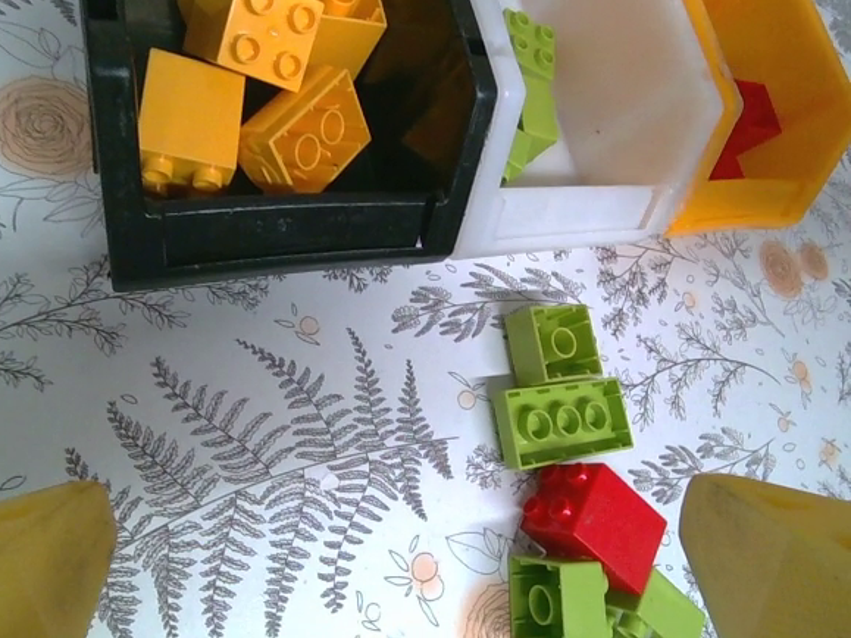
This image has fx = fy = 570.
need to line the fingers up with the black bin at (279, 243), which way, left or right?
Confirmed: left.
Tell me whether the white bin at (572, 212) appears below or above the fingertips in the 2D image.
In the 2D image, the white bin at (572, 212) is above the fingertips.
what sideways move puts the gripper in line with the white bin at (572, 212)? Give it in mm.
77mm to the right, approximately.
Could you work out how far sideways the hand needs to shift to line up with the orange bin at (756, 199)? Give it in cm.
Roughly 19.5cm to the right.
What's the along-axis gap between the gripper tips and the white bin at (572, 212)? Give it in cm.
About 16.4cm along the axis.
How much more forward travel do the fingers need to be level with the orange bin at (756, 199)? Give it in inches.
8.9in forward.
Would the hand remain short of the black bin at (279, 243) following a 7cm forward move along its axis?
yes
